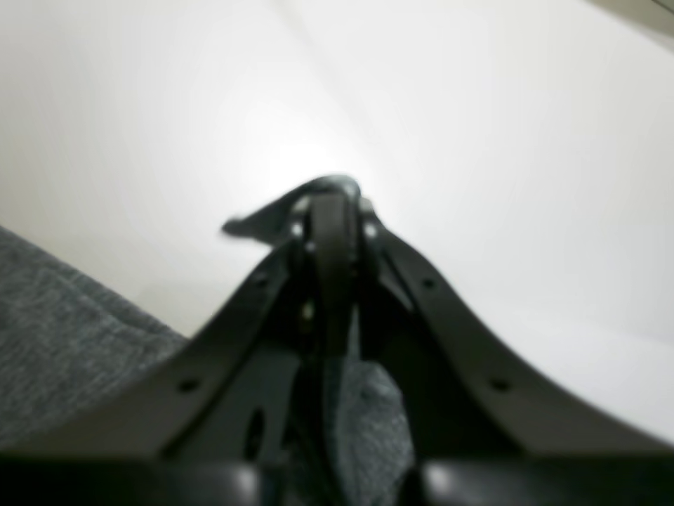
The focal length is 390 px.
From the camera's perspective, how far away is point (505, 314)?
0.25 metres

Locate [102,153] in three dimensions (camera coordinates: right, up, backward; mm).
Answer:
(-156, 66, -260)

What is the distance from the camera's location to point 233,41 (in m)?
0.31

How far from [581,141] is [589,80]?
0.244 feet

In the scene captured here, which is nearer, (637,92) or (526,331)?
(526,331)

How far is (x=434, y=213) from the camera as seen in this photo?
0.27 metres

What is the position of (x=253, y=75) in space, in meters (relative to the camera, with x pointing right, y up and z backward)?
(-0.064, 0.136, -0.297)

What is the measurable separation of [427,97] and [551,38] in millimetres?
155

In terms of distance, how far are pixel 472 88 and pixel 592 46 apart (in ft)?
0.48

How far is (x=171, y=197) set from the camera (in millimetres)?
254

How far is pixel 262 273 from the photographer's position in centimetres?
9.0

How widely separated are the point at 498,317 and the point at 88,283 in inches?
9.88

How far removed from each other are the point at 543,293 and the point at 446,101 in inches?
6.58

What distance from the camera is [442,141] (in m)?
0.29

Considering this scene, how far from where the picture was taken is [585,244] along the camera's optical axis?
274 millimetres

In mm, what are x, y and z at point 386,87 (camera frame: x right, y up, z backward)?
(40, 133, -308)

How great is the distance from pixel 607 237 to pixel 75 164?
1.229ft

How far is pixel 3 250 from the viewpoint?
0.732ft

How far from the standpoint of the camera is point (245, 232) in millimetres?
250

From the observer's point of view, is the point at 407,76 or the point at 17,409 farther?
the point at 407,76

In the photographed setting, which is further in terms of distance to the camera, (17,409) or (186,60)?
(186,60)
